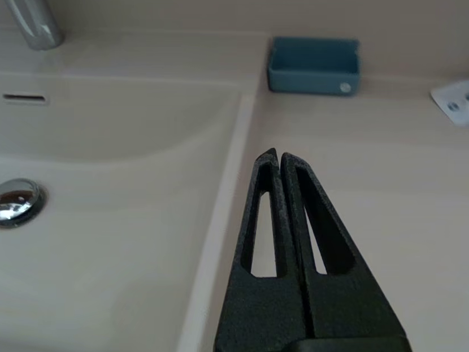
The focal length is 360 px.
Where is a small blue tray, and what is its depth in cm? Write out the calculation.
Location: (313, 67)
Endpoints: (313, 93), (315, 38)
Size in the image = sqrt((315 - 313)^2 + (93 - 38)^2) = 55 px
Physical size ≈ 7.1 cm
Depth = focal length * physical size / size in the image = 360 * 7.1 / 55 = 46.5 cm
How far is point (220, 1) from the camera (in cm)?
45.8
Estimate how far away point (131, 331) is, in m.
0.332
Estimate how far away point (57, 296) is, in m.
0.366
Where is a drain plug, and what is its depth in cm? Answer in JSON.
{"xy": [14, 201], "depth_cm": 44.8}
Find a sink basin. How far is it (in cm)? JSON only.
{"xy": [52, 296], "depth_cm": 36.6}
